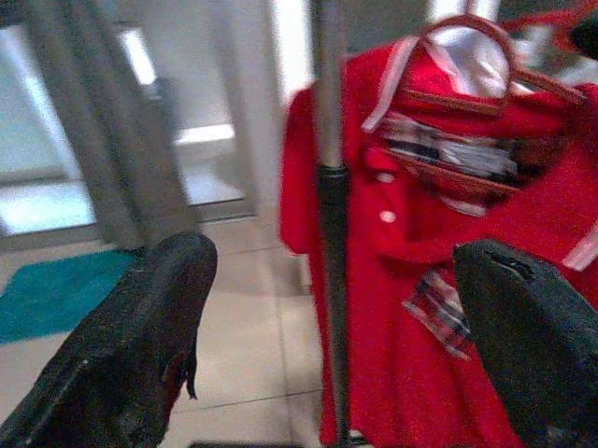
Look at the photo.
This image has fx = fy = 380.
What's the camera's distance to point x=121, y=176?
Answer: 101.5 cm
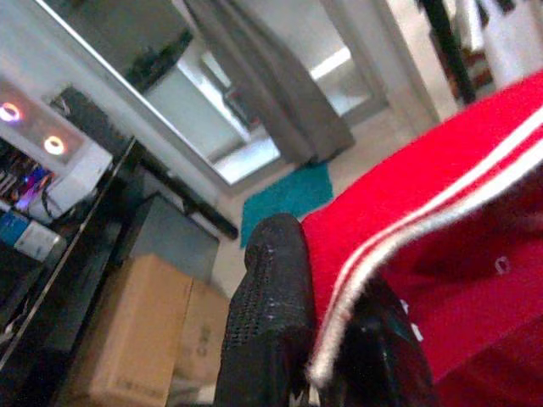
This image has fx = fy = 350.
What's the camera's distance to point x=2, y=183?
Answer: 104.5 cm
